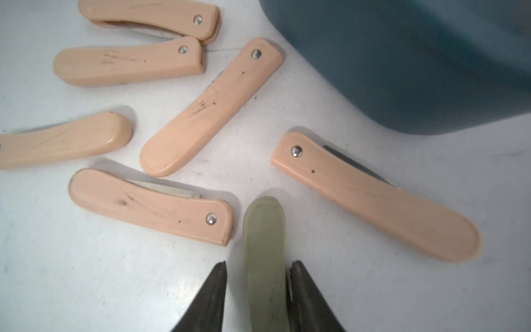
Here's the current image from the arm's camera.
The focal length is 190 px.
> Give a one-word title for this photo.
Knives
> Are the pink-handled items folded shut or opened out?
Folded shut
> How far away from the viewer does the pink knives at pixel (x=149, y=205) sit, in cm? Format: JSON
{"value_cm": 10.1}
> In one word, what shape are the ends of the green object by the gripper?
Rounded
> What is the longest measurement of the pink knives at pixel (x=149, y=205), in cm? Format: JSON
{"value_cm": 9.8}
